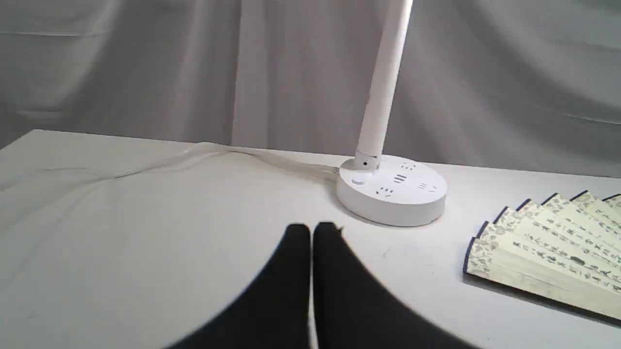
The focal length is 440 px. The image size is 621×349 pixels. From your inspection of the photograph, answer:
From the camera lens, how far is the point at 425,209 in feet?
1.735

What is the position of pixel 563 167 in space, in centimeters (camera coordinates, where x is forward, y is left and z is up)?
(155.2, -91.1, -6.7)

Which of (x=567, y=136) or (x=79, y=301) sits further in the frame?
(x=567, y=136)

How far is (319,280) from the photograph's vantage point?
0.093 meters

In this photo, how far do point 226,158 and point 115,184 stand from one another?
0.163 m

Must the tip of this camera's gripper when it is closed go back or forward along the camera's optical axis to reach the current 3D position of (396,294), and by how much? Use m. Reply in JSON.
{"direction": "forward", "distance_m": 0.298}

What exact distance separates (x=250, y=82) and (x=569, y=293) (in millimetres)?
1100

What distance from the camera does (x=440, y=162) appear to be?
1.494m

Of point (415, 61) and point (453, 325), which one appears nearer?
point (453, 325)

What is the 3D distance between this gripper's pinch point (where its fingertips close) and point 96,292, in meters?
0.344

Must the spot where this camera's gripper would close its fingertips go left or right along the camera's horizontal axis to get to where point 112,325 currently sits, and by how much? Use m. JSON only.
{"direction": "left", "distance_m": 0.159}

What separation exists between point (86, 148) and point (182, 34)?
79.0cm

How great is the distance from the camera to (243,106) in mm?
1407

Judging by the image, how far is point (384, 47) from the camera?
522mm

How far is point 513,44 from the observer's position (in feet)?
4.573

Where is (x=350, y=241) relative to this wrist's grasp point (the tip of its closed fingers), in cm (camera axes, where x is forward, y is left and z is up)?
(37.3, -4.9, -7.5)

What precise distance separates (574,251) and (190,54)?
1.174 m

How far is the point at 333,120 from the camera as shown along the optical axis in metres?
1.432

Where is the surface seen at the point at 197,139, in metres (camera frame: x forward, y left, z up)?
(1.454, 0.358, 0.030)

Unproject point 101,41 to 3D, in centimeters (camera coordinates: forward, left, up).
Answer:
(140.4, 65.1, 34.2)

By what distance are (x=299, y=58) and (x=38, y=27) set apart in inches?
33.45

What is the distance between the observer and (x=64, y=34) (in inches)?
55.61

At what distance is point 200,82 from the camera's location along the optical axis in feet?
4.567

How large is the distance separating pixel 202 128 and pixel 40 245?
1008 mm

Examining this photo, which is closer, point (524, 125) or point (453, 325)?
point (453, 325)
